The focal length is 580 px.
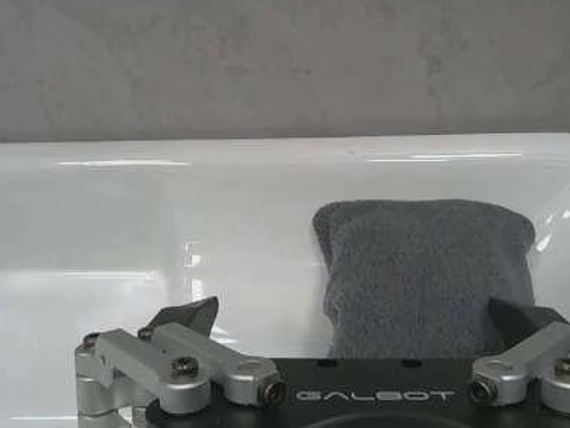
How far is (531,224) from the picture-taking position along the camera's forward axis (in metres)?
0.268

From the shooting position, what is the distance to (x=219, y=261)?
0.982ft

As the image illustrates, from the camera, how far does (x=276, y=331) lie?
0.280m

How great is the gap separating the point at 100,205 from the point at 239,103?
0.089 meters

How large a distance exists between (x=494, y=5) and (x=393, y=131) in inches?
3.22

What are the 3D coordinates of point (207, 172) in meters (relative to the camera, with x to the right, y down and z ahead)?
(-0.039, -0.021, 0.294)

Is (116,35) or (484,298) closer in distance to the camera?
(484,298)

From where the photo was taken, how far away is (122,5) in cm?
27.2

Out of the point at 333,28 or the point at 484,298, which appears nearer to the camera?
the point at 484,298

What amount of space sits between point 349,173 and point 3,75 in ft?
0.594

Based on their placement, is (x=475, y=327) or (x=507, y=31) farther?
(x=507, y=31)

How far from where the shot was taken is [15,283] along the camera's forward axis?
0.318 meters

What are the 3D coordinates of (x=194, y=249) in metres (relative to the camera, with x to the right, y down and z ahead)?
(-0.047, 0.018, 0.301)

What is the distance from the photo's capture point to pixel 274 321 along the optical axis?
0.929 ft

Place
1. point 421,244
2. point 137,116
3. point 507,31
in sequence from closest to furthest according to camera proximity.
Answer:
point 421,244, point 507,31, point 137,116

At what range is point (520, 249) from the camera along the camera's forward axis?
253 millimetres

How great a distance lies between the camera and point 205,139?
1.020ft

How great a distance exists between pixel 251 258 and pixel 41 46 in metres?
0.147

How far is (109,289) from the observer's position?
312mm

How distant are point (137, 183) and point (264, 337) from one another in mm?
100

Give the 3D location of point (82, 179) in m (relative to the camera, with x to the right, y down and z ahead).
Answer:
(-0.102, -0.018, 0.296)

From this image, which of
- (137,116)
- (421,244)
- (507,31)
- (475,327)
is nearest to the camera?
(475,327)

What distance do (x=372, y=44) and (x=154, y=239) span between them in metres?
0.151
